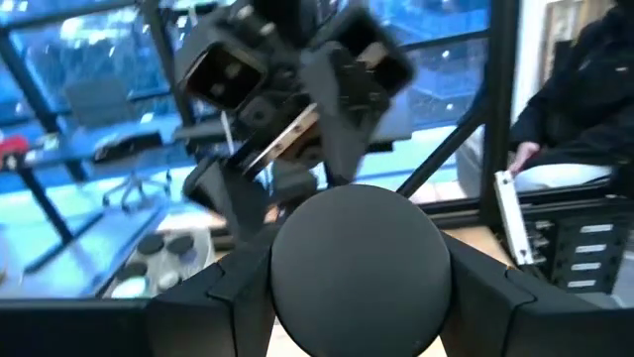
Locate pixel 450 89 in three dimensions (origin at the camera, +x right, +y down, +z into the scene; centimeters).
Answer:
(129.3, -91.1, 316.7)

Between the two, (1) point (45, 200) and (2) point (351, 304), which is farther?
(1) point (45, 200)

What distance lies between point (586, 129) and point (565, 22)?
1.930m

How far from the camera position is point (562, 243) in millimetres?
589

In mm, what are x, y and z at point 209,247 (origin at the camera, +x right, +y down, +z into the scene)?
(-201, 120, 584)

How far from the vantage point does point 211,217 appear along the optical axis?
0.802 m

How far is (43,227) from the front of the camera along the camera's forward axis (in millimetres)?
2889

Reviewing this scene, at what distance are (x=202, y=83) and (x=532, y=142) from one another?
1.326 m

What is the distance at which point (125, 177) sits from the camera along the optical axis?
3457mm

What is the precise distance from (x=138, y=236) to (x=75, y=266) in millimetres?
439

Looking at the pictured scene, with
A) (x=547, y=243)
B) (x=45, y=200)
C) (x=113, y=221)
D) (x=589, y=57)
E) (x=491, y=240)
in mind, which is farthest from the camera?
(x=113, y=221)

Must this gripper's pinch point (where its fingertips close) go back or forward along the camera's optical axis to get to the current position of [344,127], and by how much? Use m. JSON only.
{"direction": "forward", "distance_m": 0.061}

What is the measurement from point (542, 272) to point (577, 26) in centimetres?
255.2

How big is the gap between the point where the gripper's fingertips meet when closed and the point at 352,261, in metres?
0.028

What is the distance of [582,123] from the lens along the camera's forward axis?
3.462ft

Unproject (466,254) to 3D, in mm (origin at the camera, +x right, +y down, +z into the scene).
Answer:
(37, 18, 81)

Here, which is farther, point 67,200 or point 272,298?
point 67,200

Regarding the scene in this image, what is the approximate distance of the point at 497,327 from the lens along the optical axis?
0.210 ft

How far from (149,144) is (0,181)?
2937mm

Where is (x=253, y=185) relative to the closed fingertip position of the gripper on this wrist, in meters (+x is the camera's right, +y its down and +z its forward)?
(-0.060, -0.016, 0.129)

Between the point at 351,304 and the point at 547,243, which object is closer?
the point at 351,304

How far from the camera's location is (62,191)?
11.831 ft

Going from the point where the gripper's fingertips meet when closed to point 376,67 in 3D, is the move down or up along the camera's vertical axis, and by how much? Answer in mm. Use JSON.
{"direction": "up", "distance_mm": 91}

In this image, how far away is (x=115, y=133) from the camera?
2124 millimetres

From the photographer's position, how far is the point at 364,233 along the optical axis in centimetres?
8.4

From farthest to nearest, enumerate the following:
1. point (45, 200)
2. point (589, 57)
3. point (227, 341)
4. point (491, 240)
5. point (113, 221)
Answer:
1. point (113, 221)
2. point (45, 200)
3. point (589, 57)
4. point (491, 240)
5. point (227, 341)

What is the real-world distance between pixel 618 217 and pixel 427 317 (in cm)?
69.3
